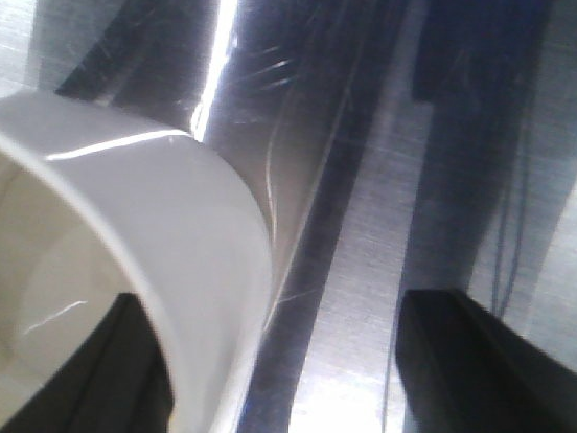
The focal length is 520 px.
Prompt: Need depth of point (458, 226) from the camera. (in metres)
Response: 0.181 m

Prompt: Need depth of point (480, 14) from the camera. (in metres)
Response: 0.168 m

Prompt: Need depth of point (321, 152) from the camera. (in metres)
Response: 0.180 m

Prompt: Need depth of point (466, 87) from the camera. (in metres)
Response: 0.172 m

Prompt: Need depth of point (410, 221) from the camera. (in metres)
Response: 0.182 m

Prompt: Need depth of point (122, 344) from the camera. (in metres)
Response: 0.090 m

